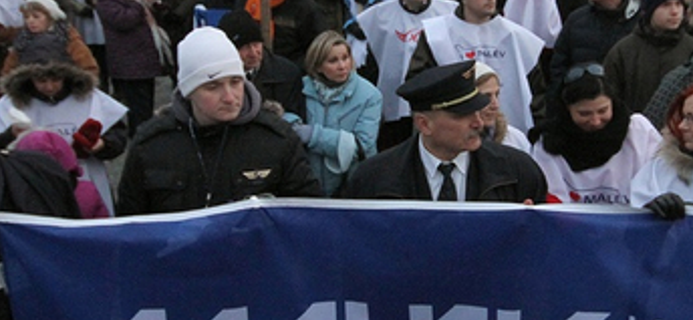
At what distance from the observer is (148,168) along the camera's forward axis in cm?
311

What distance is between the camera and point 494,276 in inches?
92.0

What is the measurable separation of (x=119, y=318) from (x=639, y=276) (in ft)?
5.28

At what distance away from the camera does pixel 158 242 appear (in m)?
2.45

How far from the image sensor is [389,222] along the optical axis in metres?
2.37

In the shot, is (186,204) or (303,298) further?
(186,204)

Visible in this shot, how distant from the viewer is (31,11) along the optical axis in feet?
17.8

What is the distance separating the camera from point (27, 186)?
284 centimetres

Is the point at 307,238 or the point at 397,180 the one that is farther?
the point at 397,180

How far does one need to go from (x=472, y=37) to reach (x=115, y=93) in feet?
12.4

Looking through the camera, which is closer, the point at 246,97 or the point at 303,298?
the point at 303,298

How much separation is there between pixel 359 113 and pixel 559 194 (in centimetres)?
127

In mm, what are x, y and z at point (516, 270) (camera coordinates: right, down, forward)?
(529, 339, 2318)

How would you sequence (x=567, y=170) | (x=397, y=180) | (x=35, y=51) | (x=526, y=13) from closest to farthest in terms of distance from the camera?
(x=397, y=180)
(x=567, y=170)
(x=35, y=51)
(x=526, y=13)

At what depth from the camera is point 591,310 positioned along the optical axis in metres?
2.28

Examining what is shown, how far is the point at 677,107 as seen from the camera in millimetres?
2826

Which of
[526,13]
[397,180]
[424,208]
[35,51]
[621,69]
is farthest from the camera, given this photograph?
[526,13]

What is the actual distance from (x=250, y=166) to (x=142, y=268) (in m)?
0.76

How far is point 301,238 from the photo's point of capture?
7.96 feet

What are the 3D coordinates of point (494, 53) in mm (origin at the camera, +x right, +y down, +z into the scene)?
(1003, -717, 4984)

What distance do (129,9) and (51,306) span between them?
14.8 ft

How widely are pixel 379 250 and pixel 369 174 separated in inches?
24.3

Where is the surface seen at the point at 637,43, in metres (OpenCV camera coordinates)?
(1.80, -0.72, 4.47)
